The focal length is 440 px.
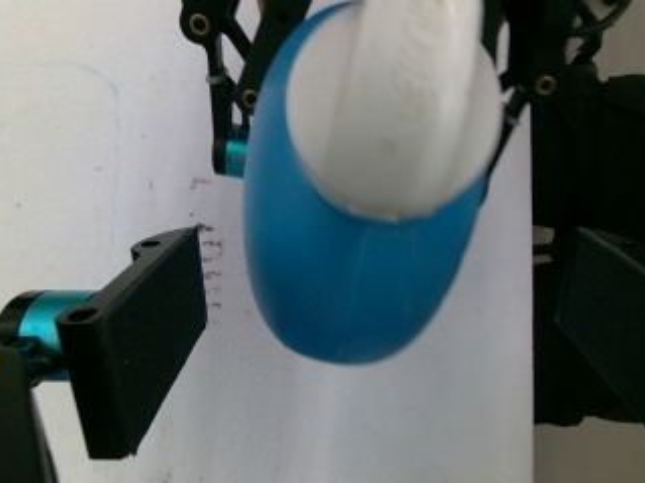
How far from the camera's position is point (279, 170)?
83 millimetres

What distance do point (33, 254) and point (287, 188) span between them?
0.30 metres

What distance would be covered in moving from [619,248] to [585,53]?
3.423ft

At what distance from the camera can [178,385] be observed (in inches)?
12.07

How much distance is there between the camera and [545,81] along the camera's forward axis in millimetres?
126

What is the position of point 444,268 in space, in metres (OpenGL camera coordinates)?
(0.025, -0.006, -0.088)

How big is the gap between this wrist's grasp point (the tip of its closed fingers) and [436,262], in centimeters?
2.8

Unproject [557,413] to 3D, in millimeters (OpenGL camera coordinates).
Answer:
(252, -185, -455)

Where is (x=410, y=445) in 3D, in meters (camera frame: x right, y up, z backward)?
(0.062, -0.144, -0.304)

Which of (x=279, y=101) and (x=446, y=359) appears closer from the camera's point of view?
(x=279, y=101)

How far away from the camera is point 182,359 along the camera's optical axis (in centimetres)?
9.7

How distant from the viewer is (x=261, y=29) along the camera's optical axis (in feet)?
0.40

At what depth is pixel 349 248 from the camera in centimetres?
8.3

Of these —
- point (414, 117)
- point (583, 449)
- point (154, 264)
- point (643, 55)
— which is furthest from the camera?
point (643, 55)

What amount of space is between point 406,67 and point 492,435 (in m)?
0.31

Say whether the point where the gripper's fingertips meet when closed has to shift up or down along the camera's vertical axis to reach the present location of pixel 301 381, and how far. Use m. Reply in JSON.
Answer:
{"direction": "down", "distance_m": 0.090}

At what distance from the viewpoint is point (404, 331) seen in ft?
0.32

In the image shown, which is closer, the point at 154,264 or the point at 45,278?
the point at 154,264

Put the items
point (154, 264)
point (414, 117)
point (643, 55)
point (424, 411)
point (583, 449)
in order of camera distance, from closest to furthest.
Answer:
point (414, 117) < point (154, 264) < point (424, 411) < point (583, 449) < point (643, 55)

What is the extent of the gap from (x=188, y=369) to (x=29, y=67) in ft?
0.80

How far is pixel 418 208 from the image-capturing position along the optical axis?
70 mm

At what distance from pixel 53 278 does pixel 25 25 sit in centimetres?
18.4

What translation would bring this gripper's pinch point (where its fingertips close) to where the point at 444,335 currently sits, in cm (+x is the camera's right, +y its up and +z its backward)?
(7.2, -5.9, -19.6)

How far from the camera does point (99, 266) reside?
1.024 feet

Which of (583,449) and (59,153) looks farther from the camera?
(583,449)

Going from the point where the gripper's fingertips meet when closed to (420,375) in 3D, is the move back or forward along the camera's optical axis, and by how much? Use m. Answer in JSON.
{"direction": "forward", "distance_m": 0.194}
